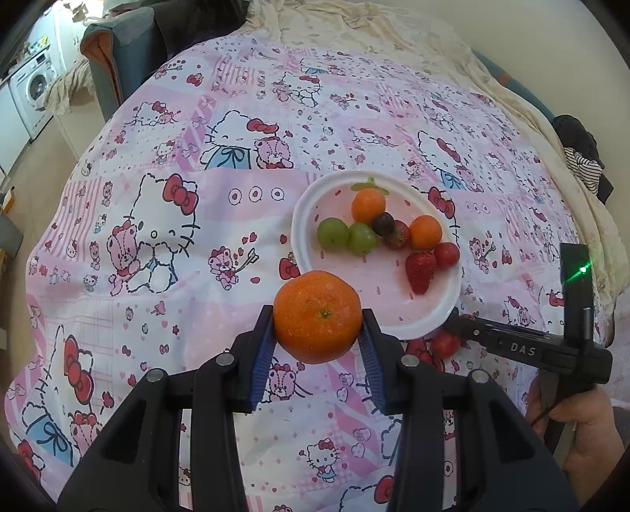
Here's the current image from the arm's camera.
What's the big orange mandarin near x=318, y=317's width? 4.0 cm
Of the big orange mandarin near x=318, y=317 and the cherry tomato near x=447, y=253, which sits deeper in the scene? the cherry tomato
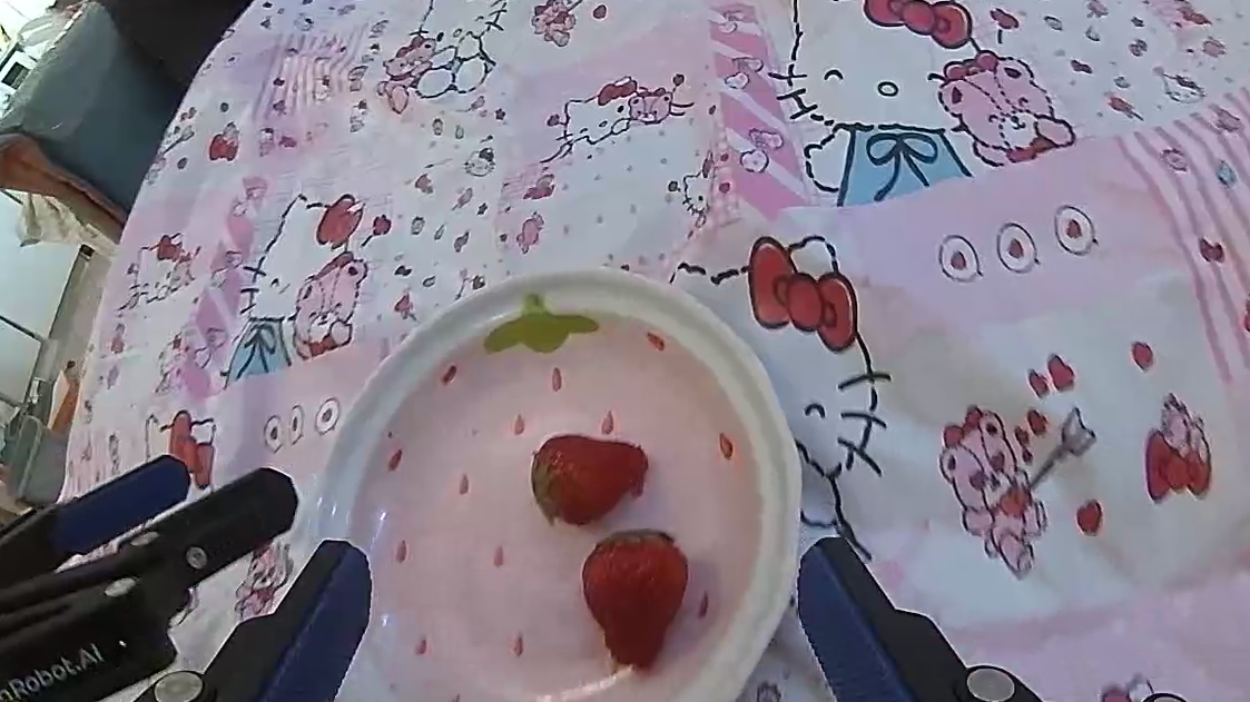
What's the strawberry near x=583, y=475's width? 4.0 cm
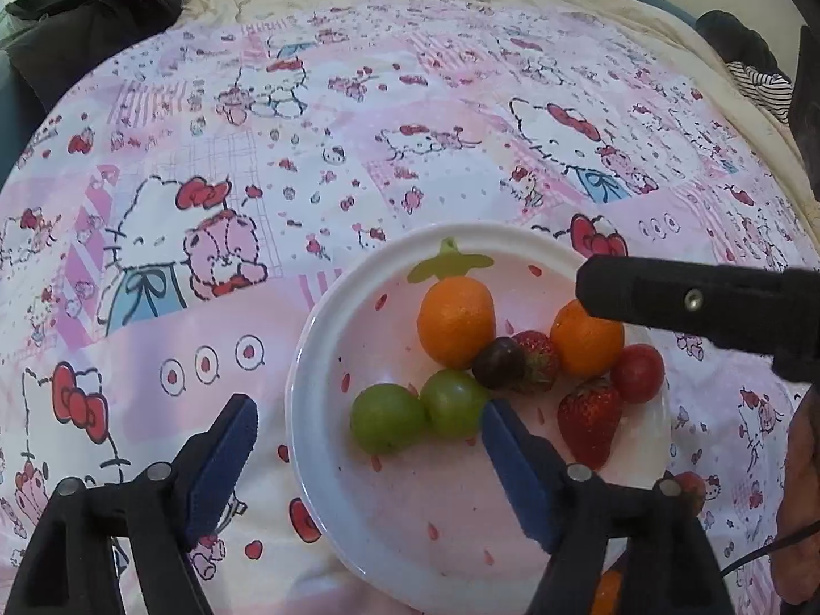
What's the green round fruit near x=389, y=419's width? 3.1 cm
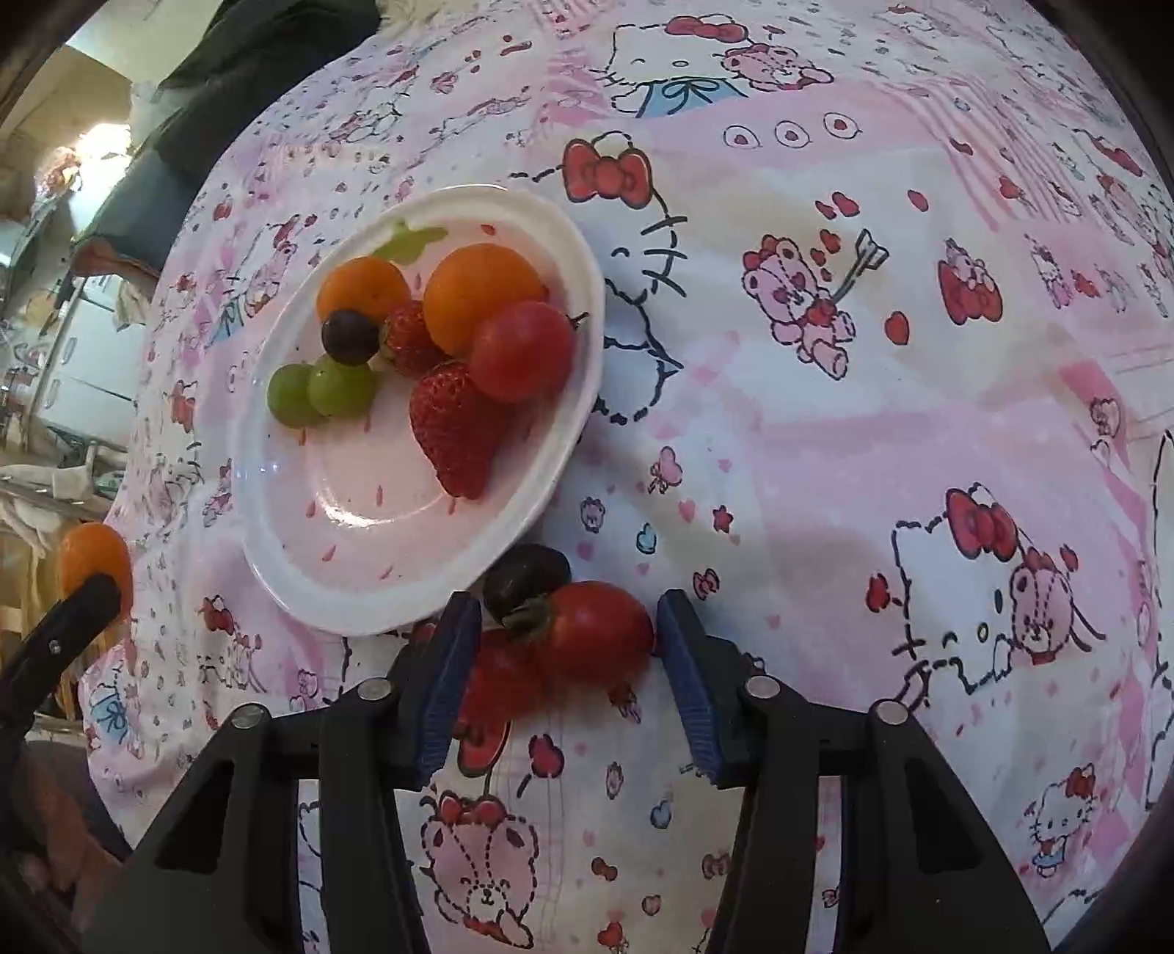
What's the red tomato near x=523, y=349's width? 3.2 cm
